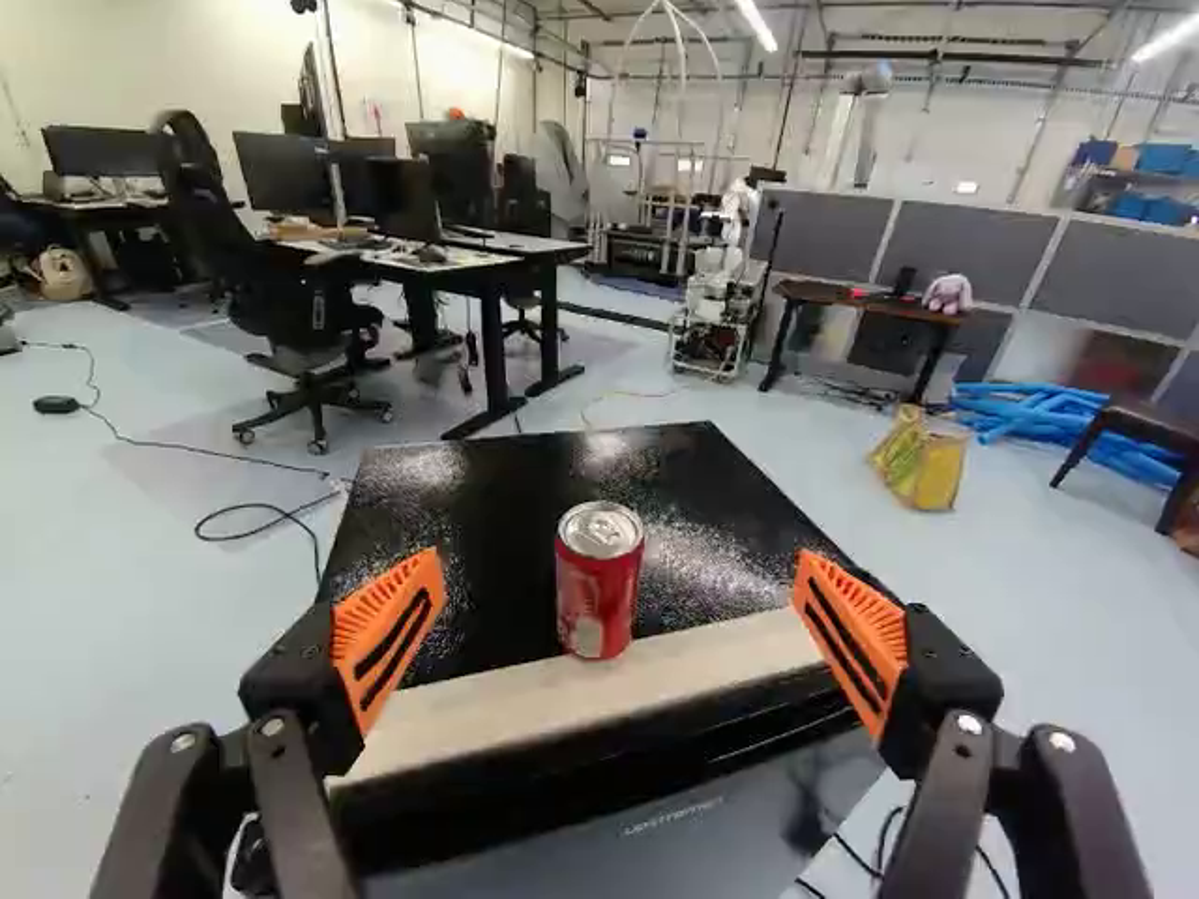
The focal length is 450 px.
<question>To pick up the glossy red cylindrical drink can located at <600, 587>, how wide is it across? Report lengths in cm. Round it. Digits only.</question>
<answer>5</answer>
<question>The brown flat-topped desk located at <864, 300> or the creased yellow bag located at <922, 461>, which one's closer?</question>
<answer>creased yellow bag</answer>
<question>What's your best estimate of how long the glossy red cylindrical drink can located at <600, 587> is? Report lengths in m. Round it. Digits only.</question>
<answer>0.11</answer>
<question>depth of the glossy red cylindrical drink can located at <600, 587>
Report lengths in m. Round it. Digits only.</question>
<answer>0.28</answer>
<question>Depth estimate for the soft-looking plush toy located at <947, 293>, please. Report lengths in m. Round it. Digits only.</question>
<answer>2.44</answer>
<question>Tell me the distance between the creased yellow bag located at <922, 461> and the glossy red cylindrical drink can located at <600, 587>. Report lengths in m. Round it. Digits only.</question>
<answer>2.09</answer>
